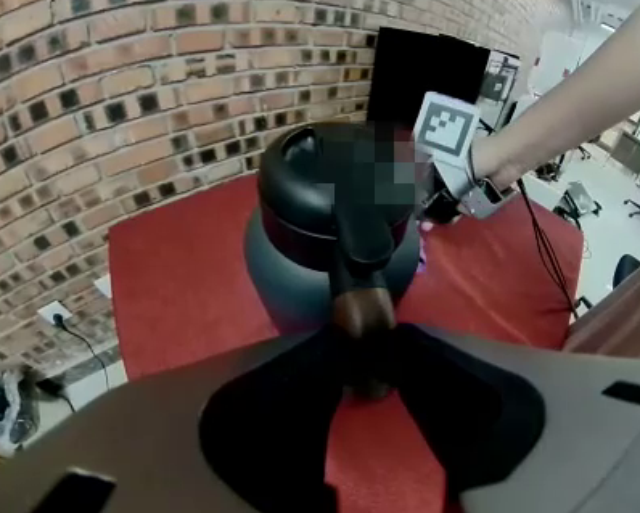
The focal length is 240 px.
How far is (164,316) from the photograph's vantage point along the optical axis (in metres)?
0.292

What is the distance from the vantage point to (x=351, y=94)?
2.388 feet

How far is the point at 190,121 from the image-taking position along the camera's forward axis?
52.7 centimetres

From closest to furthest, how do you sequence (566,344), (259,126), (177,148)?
(566,344)
(177,148)
(259,126)

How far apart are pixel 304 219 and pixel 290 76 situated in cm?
68.1

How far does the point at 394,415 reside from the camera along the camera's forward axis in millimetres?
229

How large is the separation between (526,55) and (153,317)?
3.245m

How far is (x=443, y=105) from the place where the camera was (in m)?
0.196

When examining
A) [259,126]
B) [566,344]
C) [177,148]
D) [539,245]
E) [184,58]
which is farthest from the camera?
[259,126]

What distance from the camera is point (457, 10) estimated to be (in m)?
0.633

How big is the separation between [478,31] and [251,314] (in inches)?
67.40

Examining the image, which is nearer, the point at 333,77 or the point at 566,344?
the point at 566,344

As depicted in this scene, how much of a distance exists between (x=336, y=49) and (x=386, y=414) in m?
0.865

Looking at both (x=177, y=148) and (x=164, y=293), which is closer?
(x=164, y=293)

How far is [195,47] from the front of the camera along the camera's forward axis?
1.315 feet

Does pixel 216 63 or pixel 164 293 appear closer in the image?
pixel 164 293

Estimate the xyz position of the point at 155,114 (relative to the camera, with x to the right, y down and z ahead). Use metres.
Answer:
(-0.406, -0.305, 0.468)

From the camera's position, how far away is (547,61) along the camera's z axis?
0.726 metres

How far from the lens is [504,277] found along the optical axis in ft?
1.058

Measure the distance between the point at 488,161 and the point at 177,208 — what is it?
480 millimetres

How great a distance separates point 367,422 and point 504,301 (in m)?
0.248

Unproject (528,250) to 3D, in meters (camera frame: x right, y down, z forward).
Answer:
(0.381, 0.007, 0.353)

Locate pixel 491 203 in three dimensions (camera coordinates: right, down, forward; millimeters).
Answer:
(198, -54, 232)
